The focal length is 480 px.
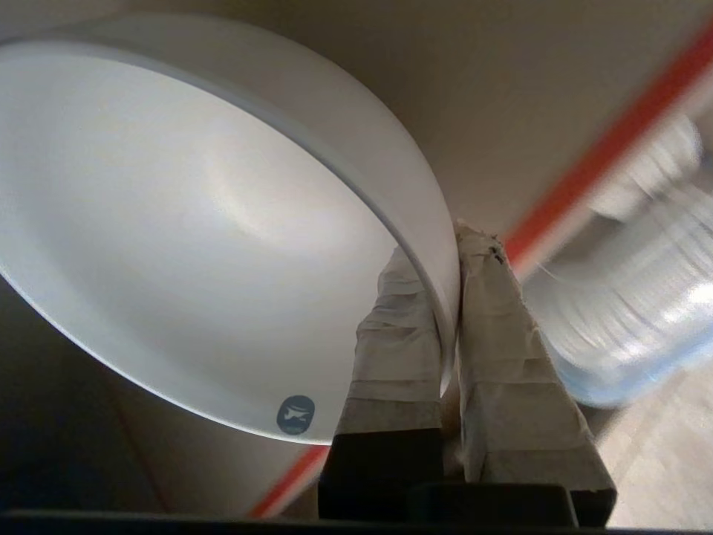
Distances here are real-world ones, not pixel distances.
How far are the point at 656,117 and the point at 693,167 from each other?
228mm

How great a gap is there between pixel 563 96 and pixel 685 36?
0.111 feet

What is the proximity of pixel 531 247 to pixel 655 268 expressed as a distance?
207 mm

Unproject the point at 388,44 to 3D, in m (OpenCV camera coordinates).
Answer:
(0.012, -0.082, 0.176)

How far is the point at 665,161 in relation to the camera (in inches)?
11.71

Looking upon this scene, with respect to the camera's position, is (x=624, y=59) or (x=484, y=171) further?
(x=484, y=171)

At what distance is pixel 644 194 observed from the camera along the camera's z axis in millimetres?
308

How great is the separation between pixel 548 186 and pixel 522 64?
3.9 cm

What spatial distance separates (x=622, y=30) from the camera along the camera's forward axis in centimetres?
12.2

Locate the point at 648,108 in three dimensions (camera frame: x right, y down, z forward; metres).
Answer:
(0.079, -0.043, 0.121)

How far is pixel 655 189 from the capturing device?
30.5cm

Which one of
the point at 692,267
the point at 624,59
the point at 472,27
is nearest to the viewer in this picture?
the point at 624,59

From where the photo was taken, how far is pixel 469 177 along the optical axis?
167 millimetres

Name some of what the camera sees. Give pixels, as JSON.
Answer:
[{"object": "dish", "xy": [173, 216]}]

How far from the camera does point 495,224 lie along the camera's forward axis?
16.3cm

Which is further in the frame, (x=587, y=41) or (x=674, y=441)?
(x=674, y=441)

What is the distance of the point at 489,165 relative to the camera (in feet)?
0.526

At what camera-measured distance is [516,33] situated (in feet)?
0.474
